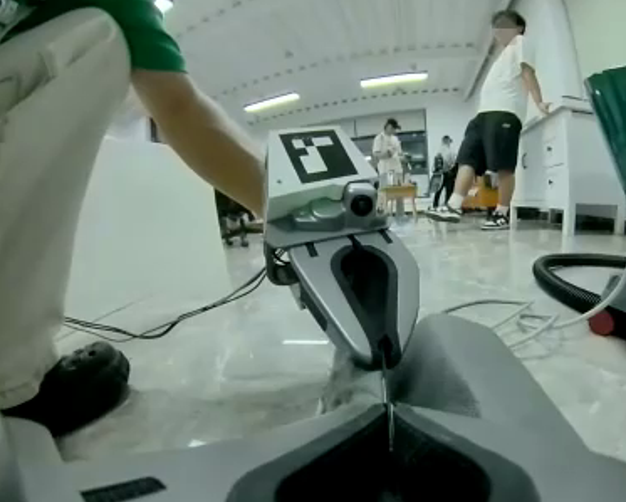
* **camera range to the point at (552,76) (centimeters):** 137
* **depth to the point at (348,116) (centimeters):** 533
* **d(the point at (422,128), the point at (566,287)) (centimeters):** 547
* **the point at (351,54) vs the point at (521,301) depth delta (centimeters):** 345
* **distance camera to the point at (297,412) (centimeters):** 23
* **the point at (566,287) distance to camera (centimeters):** 29
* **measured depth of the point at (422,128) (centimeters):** 475
